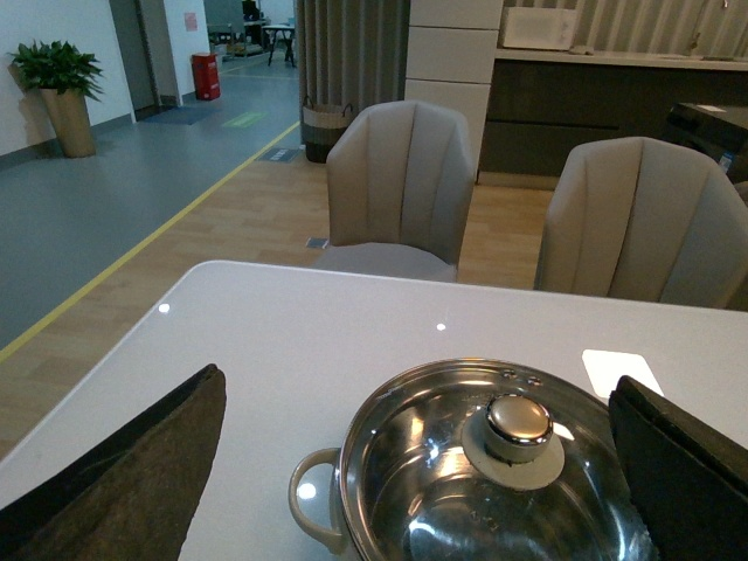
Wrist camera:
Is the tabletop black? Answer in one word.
No
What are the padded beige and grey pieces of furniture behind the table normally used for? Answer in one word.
Sitting
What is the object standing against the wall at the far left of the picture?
It is a leafy green plant in a tall brown planter.
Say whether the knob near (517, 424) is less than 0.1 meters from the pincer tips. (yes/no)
no
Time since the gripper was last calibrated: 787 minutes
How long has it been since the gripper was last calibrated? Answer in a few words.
787 minutes
